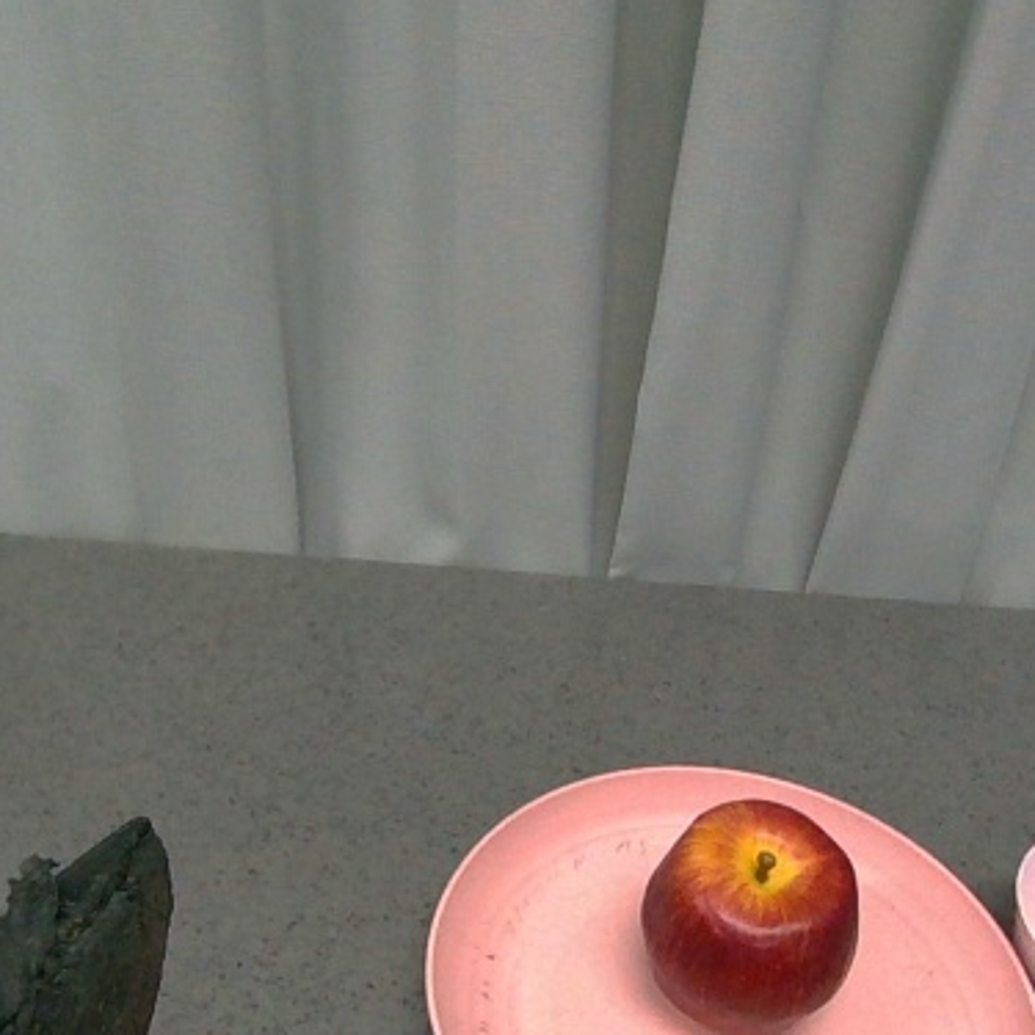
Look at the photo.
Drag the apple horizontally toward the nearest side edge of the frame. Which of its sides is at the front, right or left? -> Right
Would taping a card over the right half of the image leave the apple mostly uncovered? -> No
